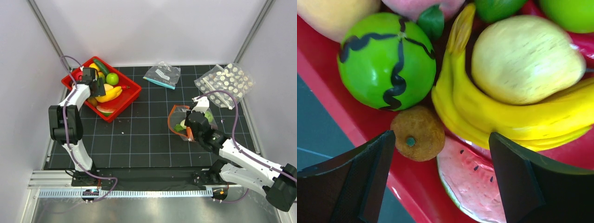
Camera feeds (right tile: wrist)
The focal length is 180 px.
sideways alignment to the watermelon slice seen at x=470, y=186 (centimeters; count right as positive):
3.1
